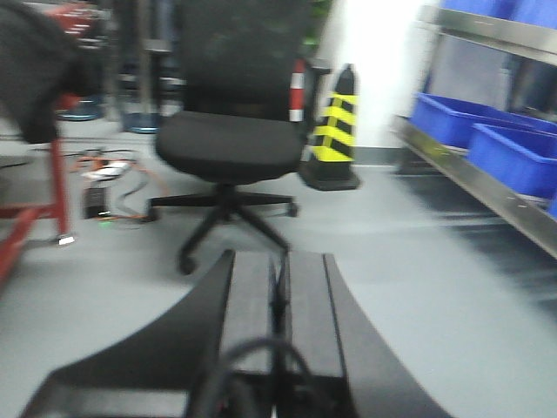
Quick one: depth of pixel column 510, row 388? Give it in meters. 1.2 meters.
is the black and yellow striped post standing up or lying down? it's standing upright on the floor.
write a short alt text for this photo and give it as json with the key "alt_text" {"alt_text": "a black office chair on a grey floor, with a black and yellow striped post behind it and blue bins on a metal shelf to the right"}
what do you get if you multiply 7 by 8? 7 times 8 is 56.
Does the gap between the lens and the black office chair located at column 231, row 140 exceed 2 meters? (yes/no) No.
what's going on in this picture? it's a gripper's view of a workshop-like room with a black swivel chair on a grey floor, a striped post behind it and blue bins on metal shelving at the right.
